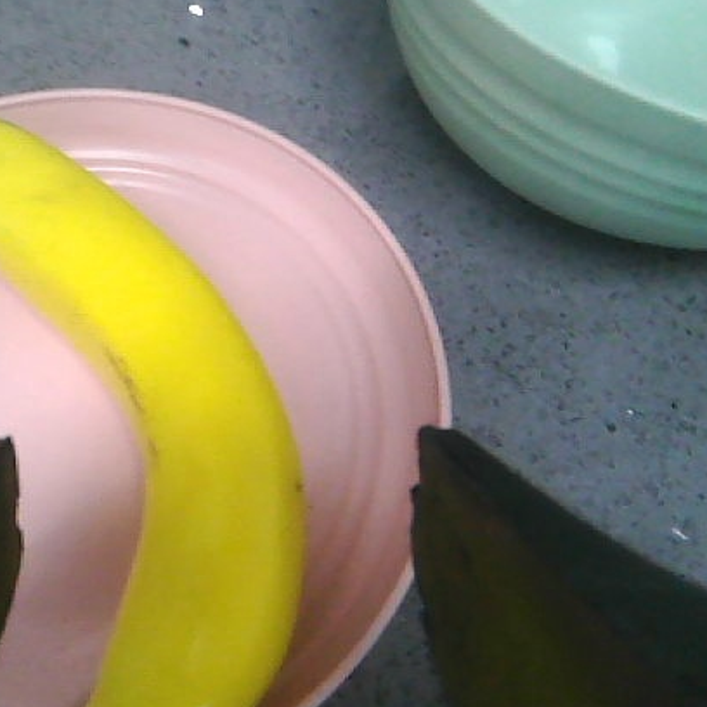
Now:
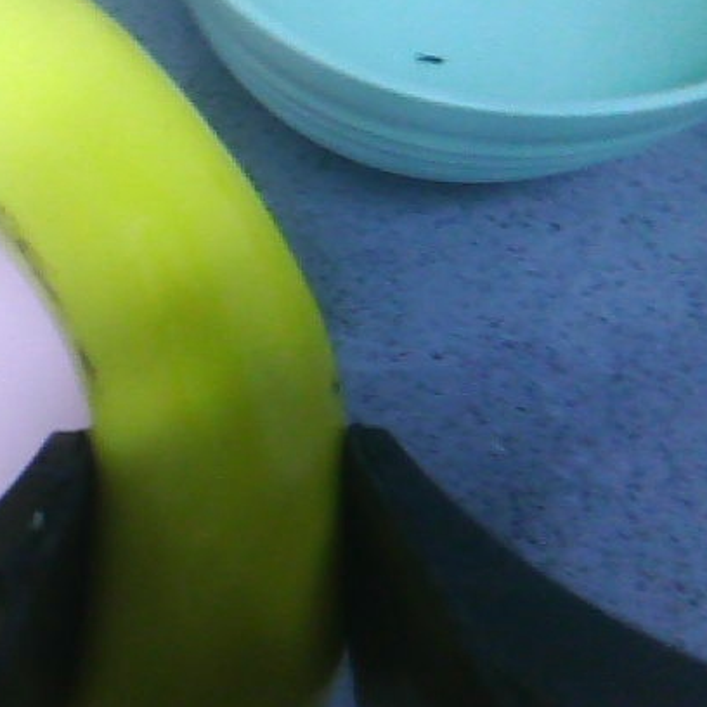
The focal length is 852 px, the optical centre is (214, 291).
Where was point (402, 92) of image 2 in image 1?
[668, 106]
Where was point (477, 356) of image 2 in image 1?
[654, 434]
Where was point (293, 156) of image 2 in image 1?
[464, 210]
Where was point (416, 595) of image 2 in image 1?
on the gripper
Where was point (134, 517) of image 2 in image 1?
on the gripper
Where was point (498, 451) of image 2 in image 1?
[677, 537]
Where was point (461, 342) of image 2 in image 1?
[637, 417]
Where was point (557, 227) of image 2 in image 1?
out of view
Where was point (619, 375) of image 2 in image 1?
out of view
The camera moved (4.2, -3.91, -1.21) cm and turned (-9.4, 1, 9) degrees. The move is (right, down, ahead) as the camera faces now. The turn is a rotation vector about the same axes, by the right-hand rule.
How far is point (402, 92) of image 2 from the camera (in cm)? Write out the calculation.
In image 1: (668, 106)
Lens distortion: small
With the camera's turn undone = (668, 106) rotated by (9.4, -1, -9) degrees = (627, -117)
Shift in x = 627 - 402 = 225 px
Pixels from centre = 627 - 214 = 413 px
Depth = (focal length × move right - pixels from centre × move ahead) / shift = (852 × 4.2 - 413 × (-1.21)) / 225 = (3578.4 - (-499.73)) / 225 = 4078.13 / 225 = 18.1 cm
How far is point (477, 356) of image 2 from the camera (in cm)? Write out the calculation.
In image 1: (654, 434)
Lens distortion: small
With the camera's turn undone = (654, 434) rotated by (9.4, -1, -9) degrees = (638, 225)
Shift in x = 638 - 477 = 161 px
Pixels from centre = 638 - 214 = 424 px
Depth = (focal length × move right - pixels from centre × move ahead) / shift = (852 × 4.2 - 424 × (-1.21)) / 161 = (3578.4 - (-513.04)) / 161 = 4091.44 / 161 = 25.4 cm
